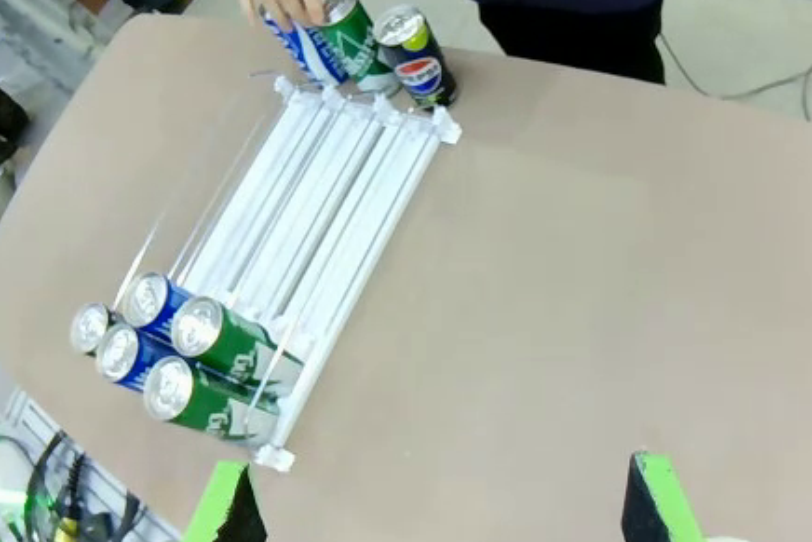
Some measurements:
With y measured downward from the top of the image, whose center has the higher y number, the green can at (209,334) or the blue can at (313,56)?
the green can

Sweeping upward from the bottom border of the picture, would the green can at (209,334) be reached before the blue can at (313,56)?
yes

